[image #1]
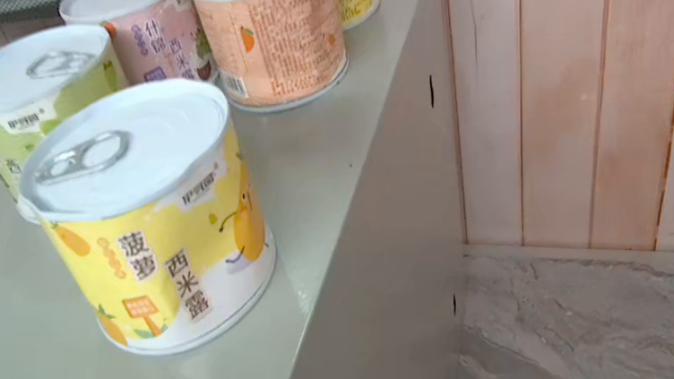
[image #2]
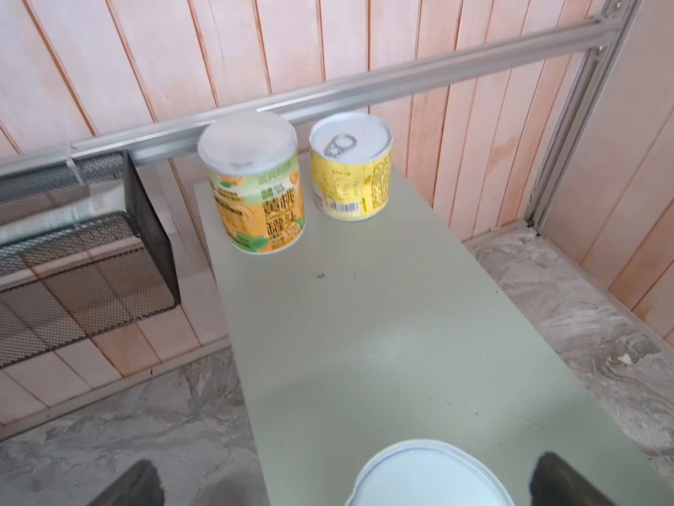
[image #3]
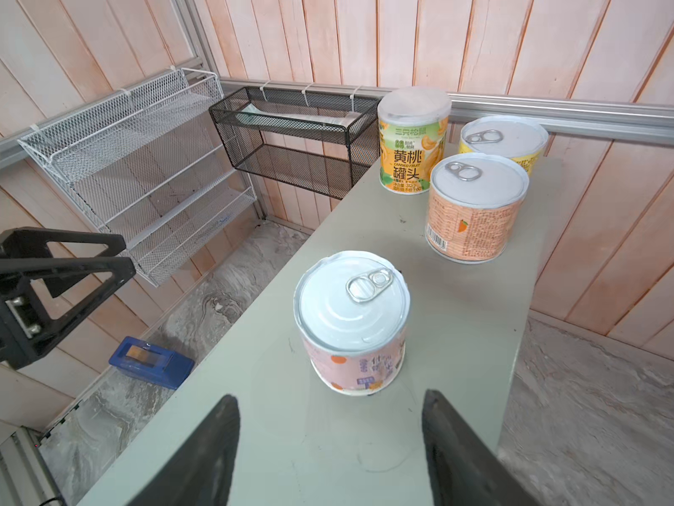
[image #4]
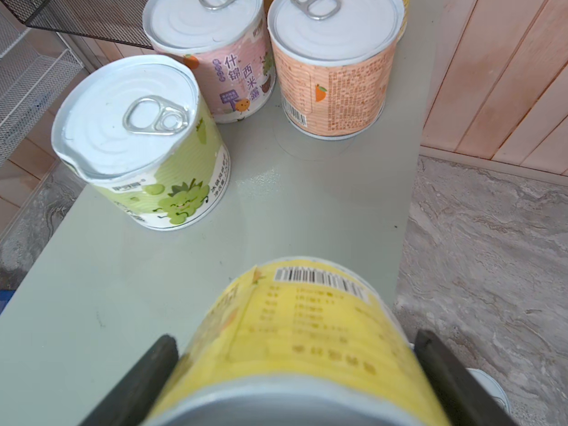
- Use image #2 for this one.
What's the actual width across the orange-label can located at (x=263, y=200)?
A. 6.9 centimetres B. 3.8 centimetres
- A
